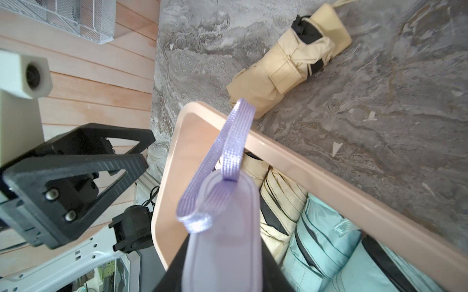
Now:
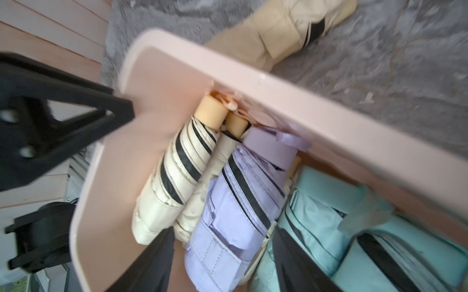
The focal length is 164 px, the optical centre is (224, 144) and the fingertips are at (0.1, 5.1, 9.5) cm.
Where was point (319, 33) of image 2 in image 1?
[319, 67]
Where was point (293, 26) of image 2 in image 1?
[294, 68]
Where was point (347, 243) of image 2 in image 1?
[353, 243]
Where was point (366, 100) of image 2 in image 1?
[370, 118]
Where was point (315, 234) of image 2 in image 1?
[326, 234]
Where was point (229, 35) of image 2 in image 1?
[245, 78]
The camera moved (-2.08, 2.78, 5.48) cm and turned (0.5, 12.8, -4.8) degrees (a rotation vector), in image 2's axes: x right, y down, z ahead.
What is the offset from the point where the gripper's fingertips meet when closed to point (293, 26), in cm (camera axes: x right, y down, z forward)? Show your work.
Match in image 1: (294, 68)
Lens distortion: small
With the camera's turn undone = (294, 68) rotated by (-0.5, -12.8, 4.8) degrees = (259, 79)
Disparity in y = 79 - 26 = 53 px
Pixels from centre = 79 - 144 = -65 px
Depth = (focal length × move down - pixels from centre × move ahead) / disparity = (164 × 2.78 - (-65) × 5.48) / 53 = (455.92 - (-356.2)) / 53 = 812.12 / 53 = 15.3 cm
Right of the camera ≈ 6.5 cm
Down from the camera ≈ -10.3 cm
From the fingertips = (right, down, depth) - fingertips = (6.5, -10.3, 15.3) - (0.1, 5.1, 9.5) = (6.4, -15.4, 5.8) cm
Between the fingers? no
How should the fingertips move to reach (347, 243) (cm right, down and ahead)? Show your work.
Match in image 1: (353, 243)
Lens distortion: small
With the camera's turn undone = (353, 243) rotated by (-0.5, -12.8, 4.8) degrees = (295, 240)
Disparity in x = 295 - 347 = -52 px
Pixels from centre = 295 - 224 = 71 px
Depth = (focal length × move right - pixels from centre × move ahead) / disparity = (164 × (-2.08) - 71 × 5.48) / (-52) = (-341.12 - 389.08) / (-52) = -730.2 / (-52) = 14.0 cm
Right of the camera ≈ 10.6 cm
Down from the camera ≈ 8.0 cm
From the fingertips = (right, down, depth) - fingertips = (10.6, 8.0, 14.0) - (0.1, 5.1, 9.5) = (10.5, 2.9, 4.5) cm
Between the fingers? no
